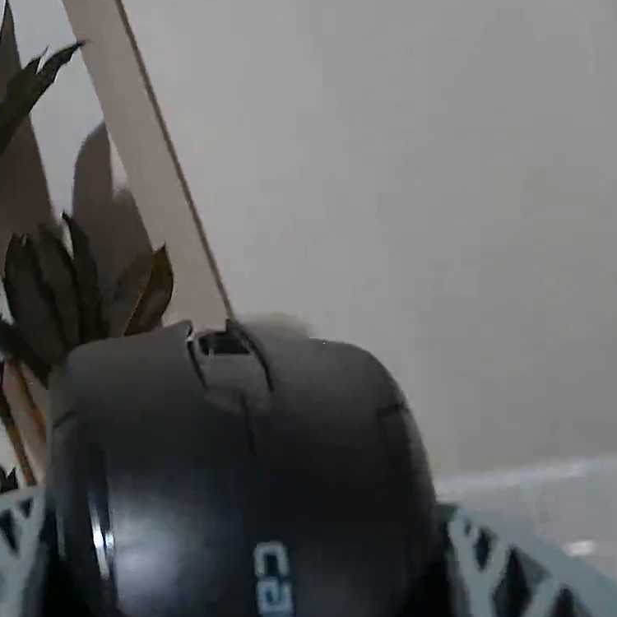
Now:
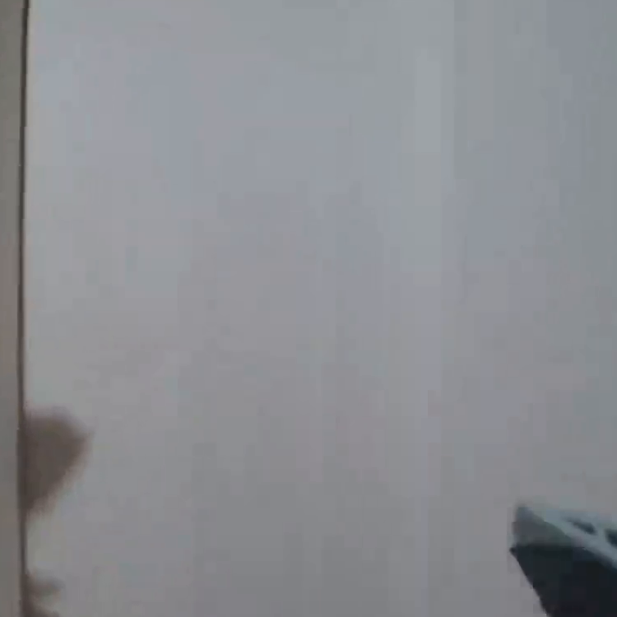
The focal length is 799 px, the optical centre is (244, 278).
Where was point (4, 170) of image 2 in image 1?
[134, 94]
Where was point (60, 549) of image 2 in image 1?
hidden
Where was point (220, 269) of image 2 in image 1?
[380, 116]
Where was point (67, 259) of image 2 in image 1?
[226, 164]
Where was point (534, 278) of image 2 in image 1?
out of view
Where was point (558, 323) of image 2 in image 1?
out of view
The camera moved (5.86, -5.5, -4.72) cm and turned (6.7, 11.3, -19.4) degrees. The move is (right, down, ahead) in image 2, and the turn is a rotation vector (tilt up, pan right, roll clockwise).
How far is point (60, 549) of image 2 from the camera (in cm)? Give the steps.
Match in image 1: hidden, so can't triangulate
Estimated depth ≈ 151.7 cm
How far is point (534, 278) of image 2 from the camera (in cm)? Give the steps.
Match in image 1: out of view, so can't triangulate
Estimated depth ≈ 115.6 cm
